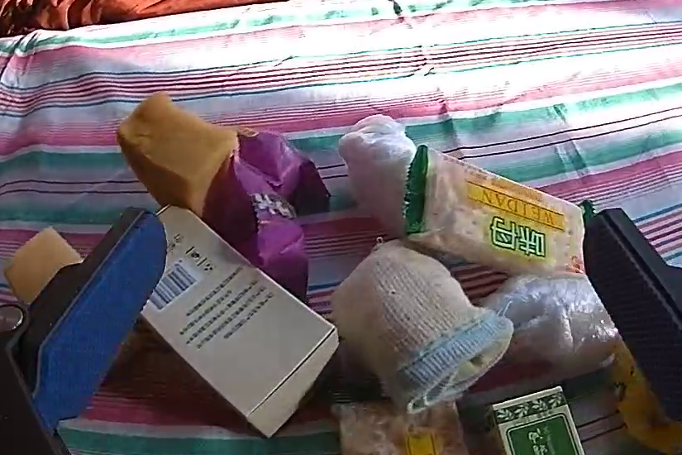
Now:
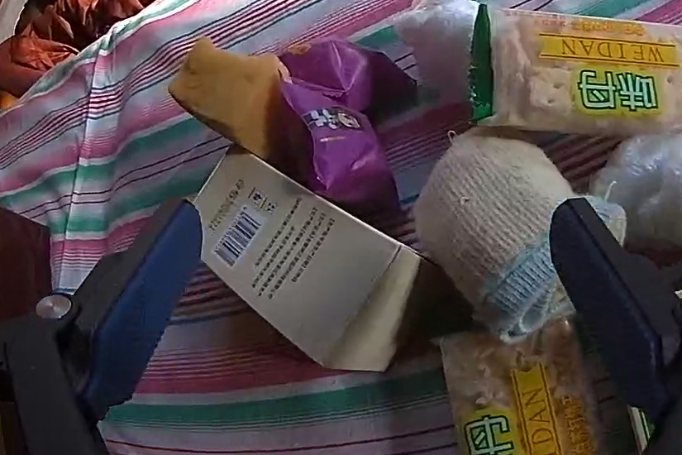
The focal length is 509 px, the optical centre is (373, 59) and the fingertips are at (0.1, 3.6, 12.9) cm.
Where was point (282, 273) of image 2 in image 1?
[214, 328]
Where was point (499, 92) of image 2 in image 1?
[429, 216]
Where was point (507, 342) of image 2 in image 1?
[408, 412]
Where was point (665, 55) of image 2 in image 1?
[555, 220]
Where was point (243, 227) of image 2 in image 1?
[177, 278]
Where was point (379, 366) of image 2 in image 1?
[275, 425]
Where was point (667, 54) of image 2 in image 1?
[556, 220]
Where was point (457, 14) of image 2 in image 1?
[398, 146]
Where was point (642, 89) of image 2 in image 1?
[535, 241]
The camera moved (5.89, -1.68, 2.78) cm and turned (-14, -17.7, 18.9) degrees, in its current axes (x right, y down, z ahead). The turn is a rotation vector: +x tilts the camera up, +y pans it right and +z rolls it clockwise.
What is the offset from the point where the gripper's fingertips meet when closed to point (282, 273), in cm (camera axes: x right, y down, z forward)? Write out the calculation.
Same point in image 1: (214, 328)
Lens distortion: significant, but it mostly cancels in the depth
Corrected for the turn = (214, 328) rotated by (14, 17.7, -18.9) degrees = (446, 189)
Parallax in x = 446 - 282 = 164 px
Pixels from centre = 446 - 373 = 73 px
Depth = (focal length * move right - pixels from centre * move ahead) / parallax = (509 * 5.89 - 73 * 2.78) / 164 = (2998.01 - 202.94) / 164 = 2795.07 / 164 = 17.0 cm
Right of the camera ~ -3.3 cm
Down from the camera ~ 7.7 cm
Offset = (right, down, depth) - fingertips = (-3.3, 7.7, 17.0) - (0.1, 3.6, 12.9) = (-3.4, 4.1, 4.1) cm
Between the fingers? no
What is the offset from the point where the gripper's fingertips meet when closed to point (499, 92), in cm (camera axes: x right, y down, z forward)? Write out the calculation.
Same point in image 1: (429, 216)
Lens distortion: small
Corrected for the turn = (429, 216) rotated by (14, 17.7, -18.9) degrees = (623, 42)
Parallax in x = 623 - 499 = 124 px
Pixels from centre = 623 - 373 = 250 px
Depth = (focal length * move right - pixels from centre * move ahead) / parallax = (509 * 5.89 - 250 * 2.78) / 124 = (2998.01 - 695) / 124 = 2303.01 / 124 = 18.6 cm
Right of the camera = (x - centre x) * depth / focal length = (499 - 373) * 18.6 / 509 = 4.6 cm
Down from the camera = (y - centre y) * depth / focal length = (92 - 59) * 18.6 / 509 = 1.2 cm
Offset = (right, down, depth) - fingertips = (4.6, 1.2, 18.6) - (0.1, 3.6, 12.9) = (4.5, -2.4, 5.7) cm
Between the fingers? no
